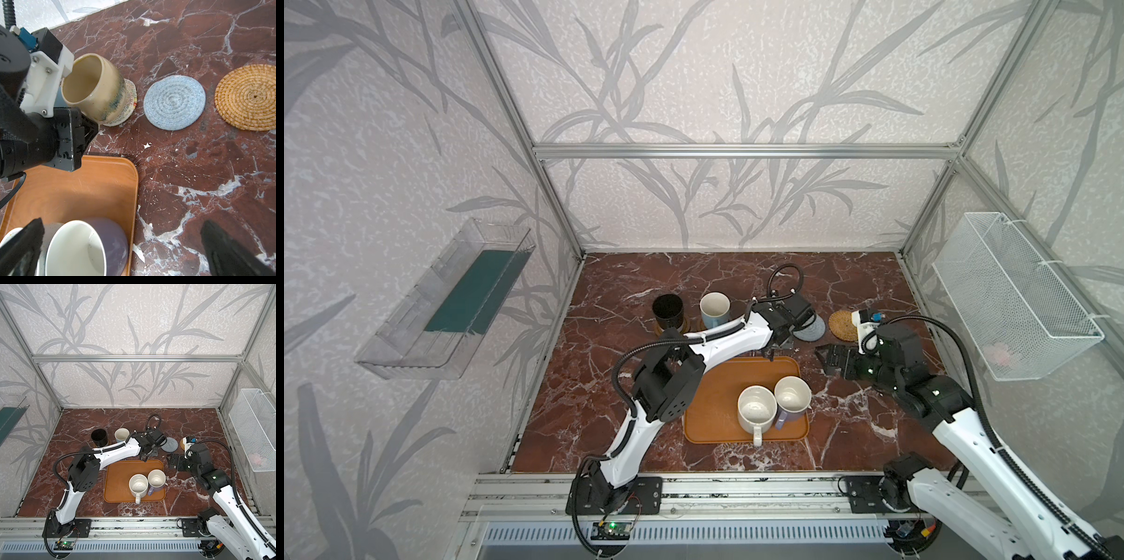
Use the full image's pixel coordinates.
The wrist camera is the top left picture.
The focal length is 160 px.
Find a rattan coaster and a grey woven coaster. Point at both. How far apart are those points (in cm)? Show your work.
Rattan coaster: at (259, 97), depth ~ 23.9 cm
Grey woven coaster: at (175, 102), depth ~ 28.9 cm
Gap across the image ~ 10.9 cm
Depth gap = 28.9 - 23.9 = 5.0 cm
Distance = sqrt(gap across the image**2 + depth gap**2) = sqrt(10.9**2 + 5.0**2) = 12.0 cm
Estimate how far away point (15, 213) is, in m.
0.365
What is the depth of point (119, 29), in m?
0.425
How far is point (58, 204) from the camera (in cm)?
32.6
